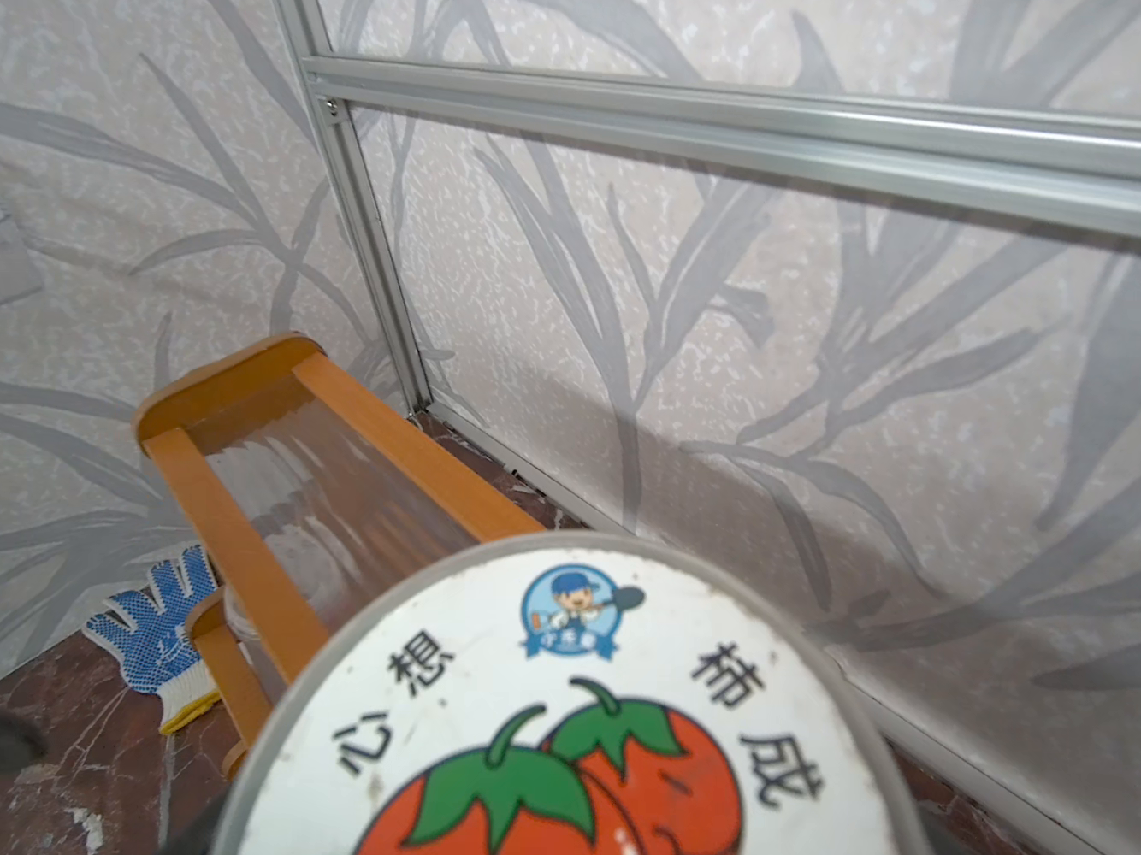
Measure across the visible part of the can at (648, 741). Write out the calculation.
Real size ≈ 8.1 cm
Opposite edges: (257, 741), (882, 741)
Size in the image = 882 − 257 = 625 px
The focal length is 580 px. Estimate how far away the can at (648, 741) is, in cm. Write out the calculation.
Depth = focal length × real size ÷ size in the image = 580 × 8.1 ÷ 625 = 7.5 cm
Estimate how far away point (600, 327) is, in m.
0.51
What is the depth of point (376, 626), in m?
0.09
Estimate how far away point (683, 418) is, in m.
0.49
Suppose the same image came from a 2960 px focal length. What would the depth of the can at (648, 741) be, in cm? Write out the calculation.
Depth = focal length × real size ÷ size in the image = 2960 × 8.1 ÷ 625 = 38.4 cm
